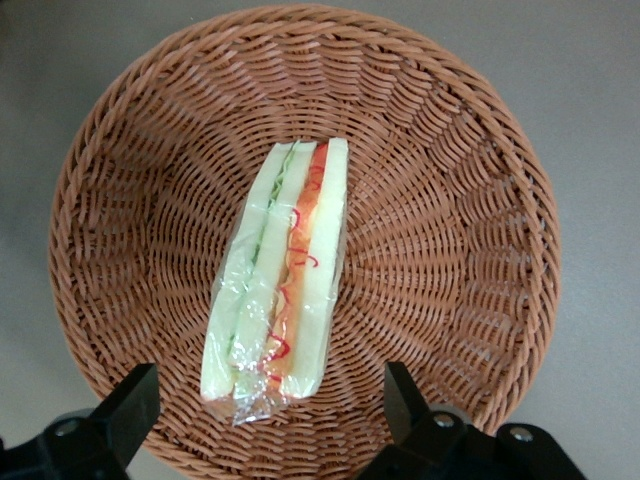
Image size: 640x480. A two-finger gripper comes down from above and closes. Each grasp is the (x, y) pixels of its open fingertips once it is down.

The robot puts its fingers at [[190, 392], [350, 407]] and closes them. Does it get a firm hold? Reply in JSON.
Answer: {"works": false, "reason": "slips"}

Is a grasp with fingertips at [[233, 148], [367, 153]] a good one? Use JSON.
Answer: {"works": false, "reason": "off_balance"}

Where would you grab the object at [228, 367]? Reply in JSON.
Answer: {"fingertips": [[197, 257], [361, 270]]}

